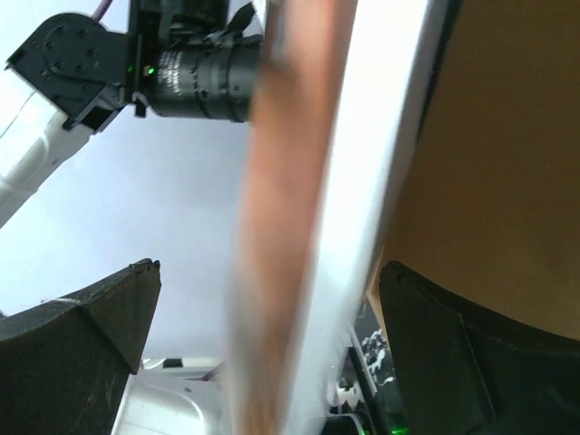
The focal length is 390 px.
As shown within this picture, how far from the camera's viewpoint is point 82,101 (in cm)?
27.5

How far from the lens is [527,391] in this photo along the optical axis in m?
0.06

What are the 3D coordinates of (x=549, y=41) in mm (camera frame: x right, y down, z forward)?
(114, -78, 173)

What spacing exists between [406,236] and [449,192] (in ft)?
0.21

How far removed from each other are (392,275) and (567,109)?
10.9 cm

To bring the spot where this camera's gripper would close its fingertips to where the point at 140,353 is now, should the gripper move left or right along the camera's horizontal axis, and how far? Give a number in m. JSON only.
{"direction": "left", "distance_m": 0.041}

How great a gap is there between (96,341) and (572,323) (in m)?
0.17

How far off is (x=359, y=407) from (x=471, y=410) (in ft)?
1.11

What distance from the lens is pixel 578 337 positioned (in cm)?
15.4

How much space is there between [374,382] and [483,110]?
0.26m

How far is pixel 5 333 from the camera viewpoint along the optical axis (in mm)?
75

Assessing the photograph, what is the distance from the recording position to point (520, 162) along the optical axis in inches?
7.41

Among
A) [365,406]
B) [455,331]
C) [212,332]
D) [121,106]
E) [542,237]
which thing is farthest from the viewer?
[212,332]

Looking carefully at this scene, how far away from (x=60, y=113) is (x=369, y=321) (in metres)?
0.31

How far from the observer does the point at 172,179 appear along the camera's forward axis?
1.711ft

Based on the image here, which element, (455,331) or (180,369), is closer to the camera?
(455,331)

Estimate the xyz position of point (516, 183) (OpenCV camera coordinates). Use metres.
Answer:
(0.110, -0.016, 0.190)

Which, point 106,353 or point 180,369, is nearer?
point 106,353

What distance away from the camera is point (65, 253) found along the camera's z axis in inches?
22.10

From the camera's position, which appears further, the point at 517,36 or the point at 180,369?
the point at 180,369

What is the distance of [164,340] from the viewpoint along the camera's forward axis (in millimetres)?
673

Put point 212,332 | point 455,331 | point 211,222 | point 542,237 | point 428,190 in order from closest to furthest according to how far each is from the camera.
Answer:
point 455,331 < point 542,237 < point 428,190 < point 211,222 < point 212,332

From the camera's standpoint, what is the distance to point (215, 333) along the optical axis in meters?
0.68

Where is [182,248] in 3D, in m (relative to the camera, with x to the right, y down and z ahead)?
(-0.159, 0.046, 0.581)

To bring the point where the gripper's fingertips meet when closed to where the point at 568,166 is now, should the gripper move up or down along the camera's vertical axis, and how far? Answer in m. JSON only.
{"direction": "up", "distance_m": 0.040}

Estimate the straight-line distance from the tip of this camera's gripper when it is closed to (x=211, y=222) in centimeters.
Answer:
42.8

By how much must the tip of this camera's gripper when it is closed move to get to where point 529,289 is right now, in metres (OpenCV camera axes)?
(0.119, 0.014, 0.031)
